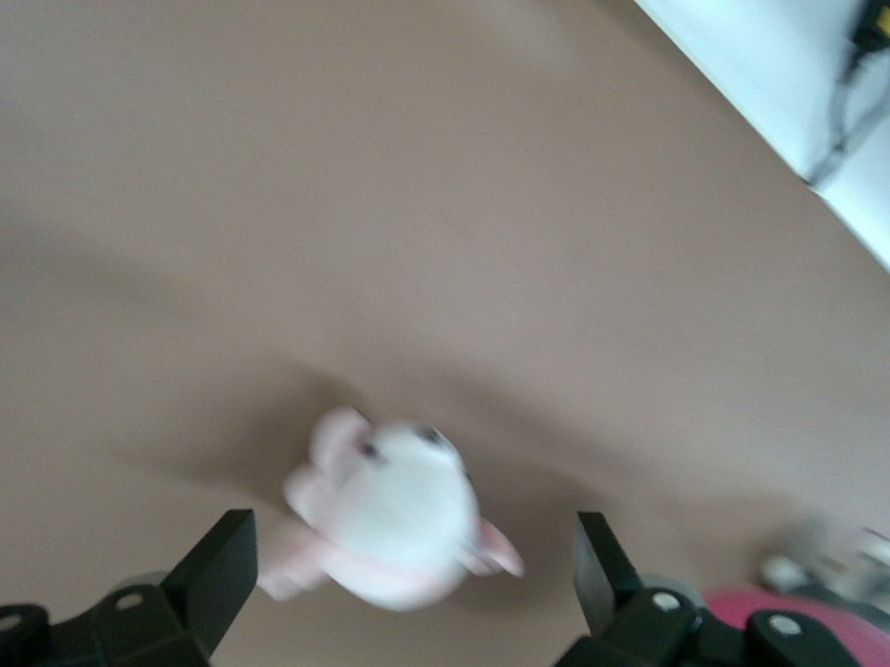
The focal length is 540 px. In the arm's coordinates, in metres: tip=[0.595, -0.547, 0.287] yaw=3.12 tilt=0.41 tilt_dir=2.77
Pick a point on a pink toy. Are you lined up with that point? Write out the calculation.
Pink toy: at (384, 499)
Going straight down, the gripper lands at: (297, 346)
Error right in the picture ≈ 0.026 m
Error up in the picture ≈ -0.061 m
Picture right, in the arm's axes = (cos(yaw), sin(yaw)) = (cos(3.12), sin(3.12)) = (-1.000, 0.022)
Picture up, in the arm's axes = (-sin(yaw), cos(yaw)) = (-0.022, -1.000)
Move = error right * picture right + error up * picture up = 0.026 * (-1.000, 0.022) + (-0.061) * (-0.022, -1.000) = (-0.025, 0.062) m
Goal = tip + move = (0.595, -0.547) + (-0.025, 0.062) = (0.570, -0.485) m
Distance to move = sqrt((-0.025)^2 + 0.062^2) = 0.067 m
Lined up (within 0.02 m)? 0.067 >= 0.02, so no
